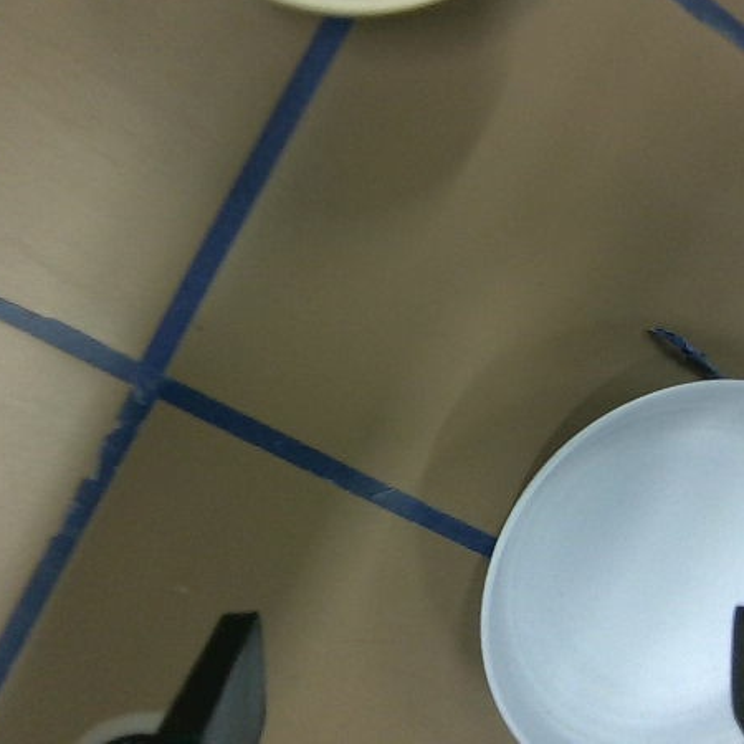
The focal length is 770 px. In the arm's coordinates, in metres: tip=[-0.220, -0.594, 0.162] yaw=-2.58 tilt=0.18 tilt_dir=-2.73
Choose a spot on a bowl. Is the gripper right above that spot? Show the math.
Bowl: pixel (710, 496)
Where the gripper would land: (394, 436)
Offset right in the picture ≈ 0.143 m
Offset up in the picture ≈ -0.037 m
Picture right, in the arm's axes = (cos(yaw), sin(yaw)) = (cos(-2.58), sin(-2.58)) = (-0.846, -0.533)
Picture up, in the arm's axes = (-sin(yaw), cos(yaw)) = (0.533, -0.846)
Move = offset right · picture right + offset up · picture up = 0.143 · (-0.846, -0.533) + (-0.037) · (0.533, -0.846) = (-0.141, -0.045) m
New position = tip + move = (-0.220, -0.594) + (-0.141, -0.045) = (-0.361, -0.639) m
Distance to move = √((-0.141)² + (-0.045)²) = 0.148 m
Lined up (within 0.02 m)? 0.148 ≥ 0.02, so no
